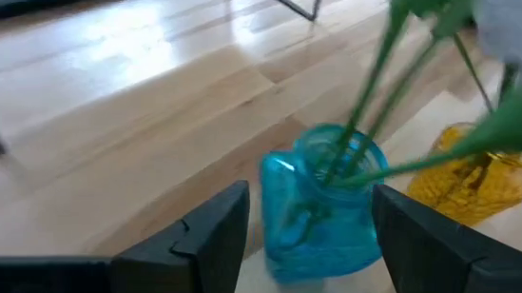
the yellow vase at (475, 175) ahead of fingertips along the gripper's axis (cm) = 11.1
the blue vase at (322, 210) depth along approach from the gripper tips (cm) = 3.6
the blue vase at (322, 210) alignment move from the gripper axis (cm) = 0.7 to the right, then 2.7 down
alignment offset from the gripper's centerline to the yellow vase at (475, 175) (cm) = 13.0 to the right, then 4.4 down
